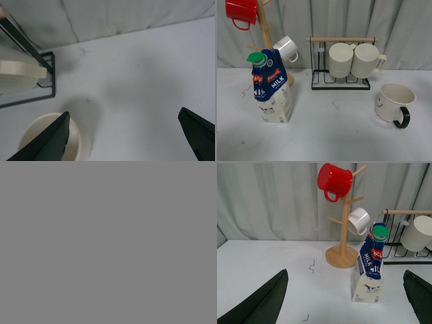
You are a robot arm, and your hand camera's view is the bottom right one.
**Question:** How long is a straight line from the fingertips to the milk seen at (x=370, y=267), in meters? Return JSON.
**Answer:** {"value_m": 0.210}

